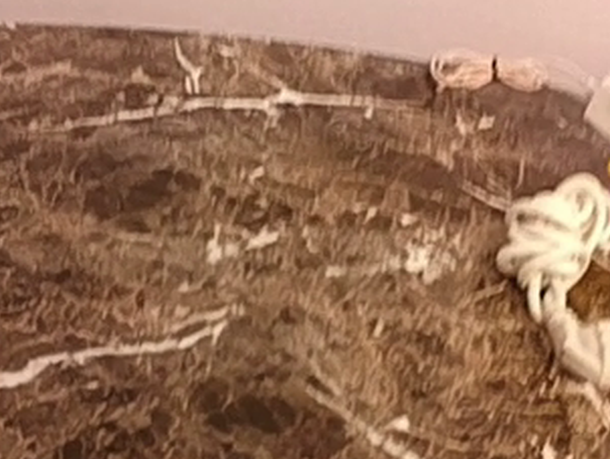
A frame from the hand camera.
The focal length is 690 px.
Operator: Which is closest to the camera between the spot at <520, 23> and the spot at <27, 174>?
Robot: The spot at <27, 174>
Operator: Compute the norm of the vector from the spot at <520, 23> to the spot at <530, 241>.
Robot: Approx. 32.8 cm
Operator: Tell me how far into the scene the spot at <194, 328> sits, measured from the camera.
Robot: Approx. 31.4 cm
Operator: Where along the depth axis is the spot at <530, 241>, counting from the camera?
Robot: Approx. 37.7 cm
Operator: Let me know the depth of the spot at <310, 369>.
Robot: Approx. 31.4 cm
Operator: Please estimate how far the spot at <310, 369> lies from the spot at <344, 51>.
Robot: Approx. 32.4 cm
